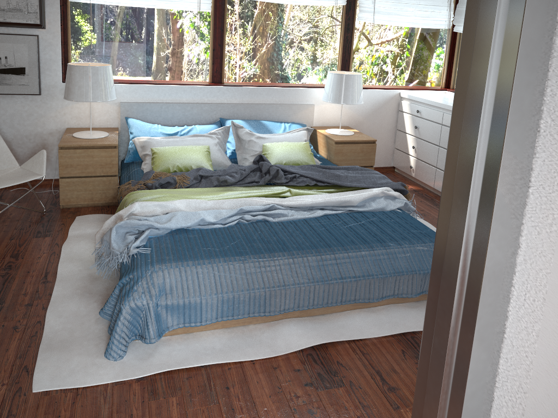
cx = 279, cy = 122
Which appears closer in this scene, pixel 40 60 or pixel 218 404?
pixel 218 404

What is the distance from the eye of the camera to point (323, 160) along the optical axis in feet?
14.4

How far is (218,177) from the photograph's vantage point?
3.32m

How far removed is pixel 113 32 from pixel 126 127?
86 centimetres

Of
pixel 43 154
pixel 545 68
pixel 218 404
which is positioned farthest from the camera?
pixel 43 154

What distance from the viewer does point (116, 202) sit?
150 inches

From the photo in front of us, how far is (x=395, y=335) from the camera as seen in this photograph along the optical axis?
2.38 meters

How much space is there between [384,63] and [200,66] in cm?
200

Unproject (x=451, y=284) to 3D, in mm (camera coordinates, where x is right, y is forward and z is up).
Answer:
(222, 613, -209)

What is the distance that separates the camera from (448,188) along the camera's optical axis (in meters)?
0.63

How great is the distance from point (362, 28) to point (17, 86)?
3301 mm

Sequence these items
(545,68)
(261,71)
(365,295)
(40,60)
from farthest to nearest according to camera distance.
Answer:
(261,71) → (40,60) → (365,295) → (545,68)

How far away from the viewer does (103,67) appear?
3751 mm

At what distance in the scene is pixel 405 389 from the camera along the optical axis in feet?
6.63

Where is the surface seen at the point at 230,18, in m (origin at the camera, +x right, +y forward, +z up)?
(-0.46, 4.56, 1.00)

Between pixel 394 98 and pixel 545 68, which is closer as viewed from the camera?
pixel 545 68

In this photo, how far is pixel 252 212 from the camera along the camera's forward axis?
2.92 metres

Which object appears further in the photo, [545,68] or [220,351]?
[220,351]

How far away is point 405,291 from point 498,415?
2107 mm

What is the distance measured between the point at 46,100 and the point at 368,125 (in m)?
3.13

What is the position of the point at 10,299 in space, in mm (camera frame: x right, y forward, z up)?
(-1408, 2490, -924)

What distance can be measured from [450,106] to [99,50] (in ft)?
10.6

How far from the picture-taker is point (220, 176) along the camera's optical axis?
3385mm
